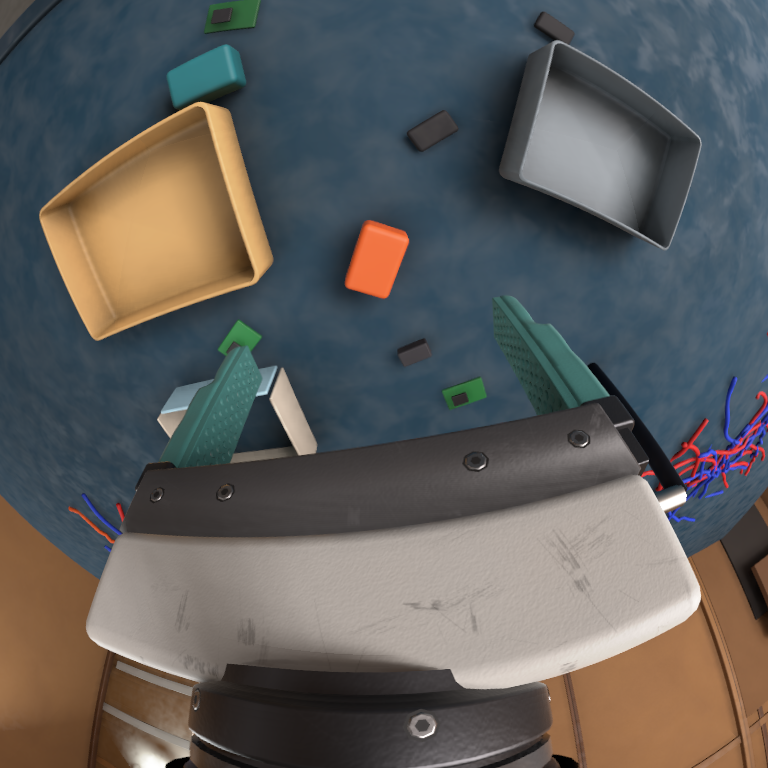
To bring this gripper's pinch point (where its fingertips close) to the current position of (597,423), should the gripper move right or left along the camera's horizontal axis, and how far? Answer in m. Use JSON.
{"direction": "right", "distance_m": 0.049}

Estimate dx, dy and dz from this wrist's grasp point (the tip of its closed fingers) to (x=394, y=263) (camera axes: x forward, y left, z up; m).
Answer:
(0.123, -0.015, 0.080)

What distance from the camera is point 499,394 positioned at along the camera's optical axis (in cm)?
39.9

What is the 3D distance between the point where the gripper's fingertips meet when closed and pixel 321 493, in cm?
9.9

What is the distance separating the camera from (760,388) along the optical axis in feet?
1.378

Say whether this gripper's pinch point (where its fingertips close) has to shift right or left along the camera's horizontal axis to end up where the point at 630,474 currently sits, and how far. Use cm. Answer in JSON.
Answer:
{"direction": "right", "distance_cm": 5.0}

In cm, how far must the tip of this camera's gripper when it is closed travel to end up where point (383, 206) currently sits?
18.0

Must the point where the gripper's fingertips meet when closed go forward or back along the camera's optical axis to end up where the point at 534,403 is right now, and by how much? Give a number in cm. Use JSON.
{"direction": "back", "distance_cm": 4.2}

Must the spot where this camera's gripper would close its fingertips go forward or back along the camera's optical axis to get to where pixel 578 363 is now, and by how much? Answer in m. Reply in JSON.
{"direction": "back", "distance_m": 0.058}

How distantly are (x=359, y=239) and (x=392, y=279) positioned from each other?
0.044 meters

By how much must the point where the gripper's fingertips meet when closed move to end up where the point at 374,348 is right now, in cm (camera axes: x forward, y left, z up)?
(20.6, 0.3, 1.7)

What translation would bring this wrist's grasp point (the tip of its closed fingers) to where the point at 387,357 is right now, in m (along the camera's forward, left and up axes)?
(0.213, -0.010, 0.008)

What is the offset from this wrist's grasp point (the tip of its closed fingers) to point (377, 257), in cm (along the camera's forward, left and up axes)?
(12.0, -0.1, 8.4)

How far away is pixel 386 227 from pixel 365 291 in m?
0.058

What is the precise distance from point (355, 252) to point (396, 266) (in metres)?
0.036

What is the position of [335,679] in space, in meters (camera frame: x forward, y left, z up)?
(0.030, 0.006, -0.035)

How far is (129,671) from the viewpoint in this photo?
1.193 meters

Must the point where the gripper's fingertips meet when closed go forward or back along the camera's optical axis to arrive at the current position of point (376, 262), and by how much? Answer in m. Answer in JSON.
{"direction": "forward", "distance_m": 0.122}

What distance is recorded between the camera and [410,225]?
0.282 m

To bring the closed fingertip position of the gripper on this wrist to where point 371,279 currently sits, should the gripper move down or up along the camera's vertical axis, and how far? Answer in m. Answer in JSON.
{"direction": "up", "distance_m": 0.068}
